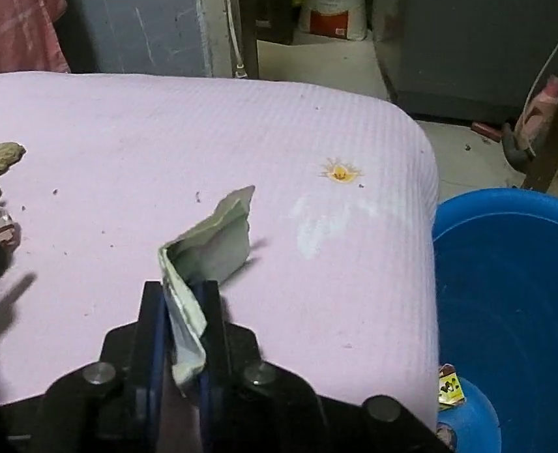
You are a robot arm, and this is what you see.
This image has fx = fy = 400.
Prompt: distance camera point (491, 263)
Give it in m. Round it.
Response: About 0.34 m from the camera.

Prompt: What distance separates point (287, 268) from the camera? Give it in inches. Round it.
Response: 5 in from the camera.

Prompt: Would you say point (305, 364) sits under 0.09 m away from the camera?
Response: nope

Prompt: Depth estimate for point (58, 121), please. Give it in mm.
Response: It's 210 mm away.

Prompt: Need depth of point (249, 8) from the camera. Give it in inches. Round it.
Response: It's about 25 in away.

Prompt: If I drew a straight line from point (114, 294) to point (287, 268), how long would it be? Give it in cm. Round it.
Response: ~6 cm

